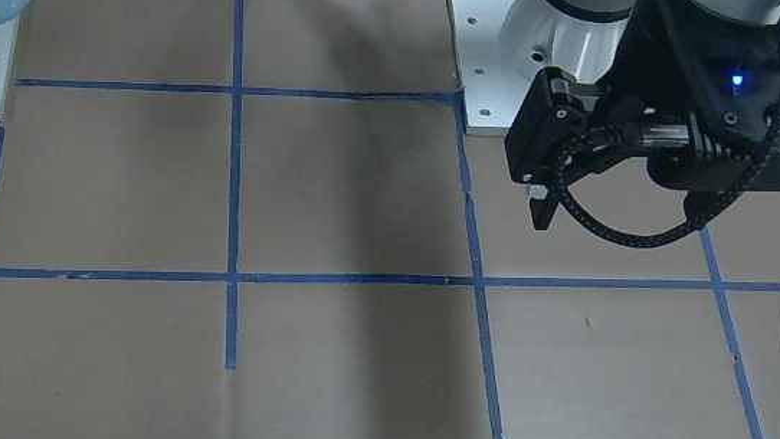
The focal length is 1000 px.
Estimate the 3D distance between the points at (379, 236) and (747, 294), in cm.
36.7
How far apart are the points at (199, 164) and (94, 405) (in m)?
0.290
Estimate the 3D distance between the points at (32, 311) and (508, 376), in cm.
45.0
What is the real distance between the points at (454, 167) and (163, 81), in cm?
33.1
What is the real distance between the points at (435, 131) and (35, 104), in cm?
42.9
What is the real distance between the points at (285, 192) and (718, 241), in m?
0.446
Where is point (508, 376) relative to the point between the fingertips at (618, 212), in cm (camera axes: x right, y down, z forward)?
0.7, 10.1, 35.2
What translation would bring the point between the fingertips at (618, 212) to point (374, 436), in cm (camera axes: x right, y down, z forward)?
-12.0, 15.4, 31.4
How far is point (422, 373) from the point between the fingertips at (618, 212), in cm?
37.1
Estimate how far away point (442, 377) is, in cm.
93.0
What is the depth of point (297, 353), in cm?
93.4
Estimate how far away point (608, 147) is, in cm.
50.7
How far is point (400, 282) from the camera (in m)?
0.981
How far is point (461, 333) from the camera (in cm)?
95.0
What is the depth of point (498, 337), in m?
0.951
